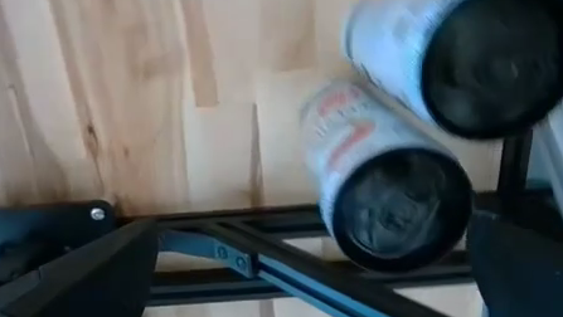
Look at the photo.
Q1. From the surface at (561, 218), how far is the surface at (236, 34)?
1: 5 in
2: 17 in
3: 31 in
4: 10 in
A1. 4

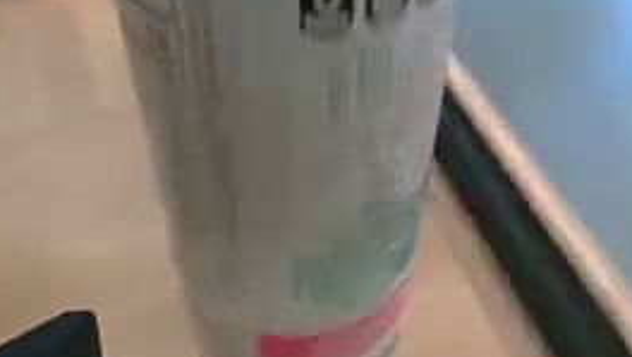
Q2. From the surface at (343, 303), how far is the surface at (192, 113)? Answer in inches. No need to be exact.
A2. 2 in.

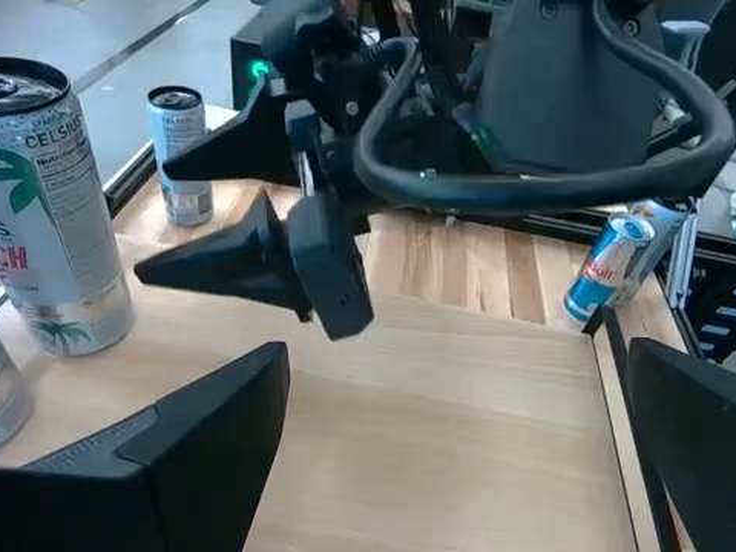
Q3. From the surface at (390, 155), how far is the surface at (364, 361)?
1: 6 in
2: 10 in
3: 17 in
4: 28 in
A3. 1

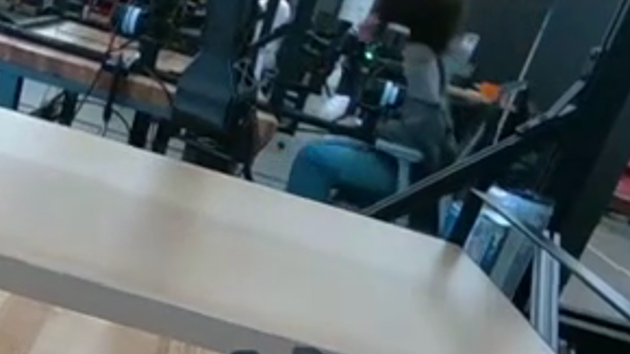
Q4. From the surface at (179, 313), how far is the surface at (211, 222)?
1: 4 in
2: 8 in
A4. 1

